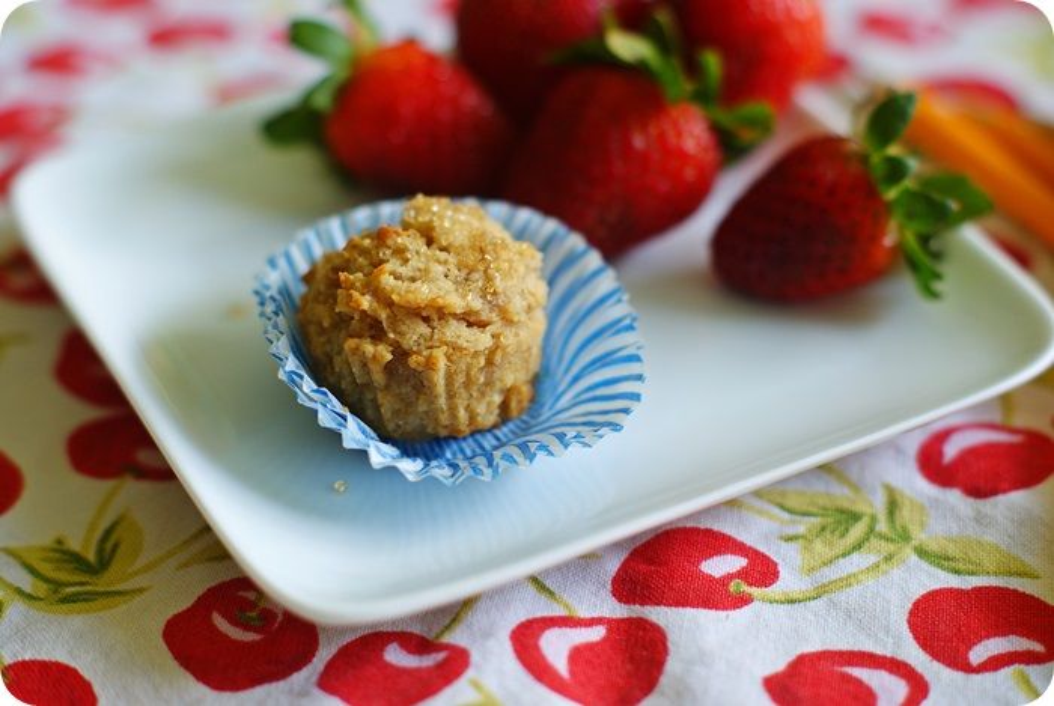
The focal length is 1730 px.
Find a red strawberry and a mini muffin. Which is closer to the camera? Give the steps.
Red strawberry: pixel (842, 217), depth ~ 33.2 cm
Mini muffin: pixel (428, 322), depth ~ 29.2 cm
Depths: 29.2 < 33.2
Closer to the camera: mini muffin
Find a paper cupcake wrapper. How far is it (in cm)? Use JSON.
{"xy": [562, 381], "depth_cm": 31.8}
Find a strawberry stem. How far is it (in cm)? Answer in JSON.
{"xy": [916, 193], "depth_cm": 33.1}
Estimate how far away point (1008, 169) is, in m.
0.380
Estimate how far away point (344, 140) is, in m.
0.361
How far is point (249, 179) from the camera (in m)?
0.370
